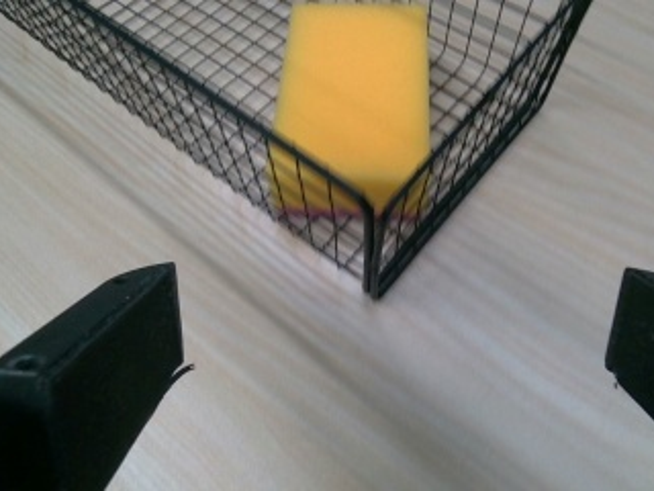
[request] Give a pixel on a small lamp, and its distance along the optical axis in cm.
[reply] No small lamp in view, so I can't say.
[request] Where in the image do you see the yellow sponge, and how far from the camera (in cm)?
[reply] (356, 97), 20 centimetres
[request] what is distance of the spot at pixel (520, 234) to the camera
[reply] Approximately 20 centimetres.
